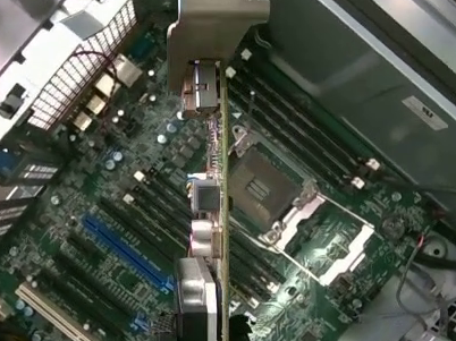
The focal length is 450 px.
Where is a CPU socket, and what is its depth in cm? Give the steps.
Pixel: (272, 186)
Opposite edges: (241, 210), (277, 169)
Span in pixels = √((277 - 241)² + (210 - 169)²) = 55 px
Physical span ≈ 4.7 cm
Depth = focal length × physical span / span in pixels = 450 × 4.7 / 55 = 38.5 cm
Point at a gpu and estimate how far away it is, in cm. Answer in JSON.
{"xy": [207, 204], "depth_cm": 15.3}
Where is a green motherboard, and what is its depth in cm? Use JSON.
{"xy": [98, 193], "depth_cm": 39.1}
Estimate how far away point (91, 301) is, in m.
0.393
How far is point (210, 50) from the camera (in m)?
0.135
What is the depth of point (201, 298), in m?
0.136
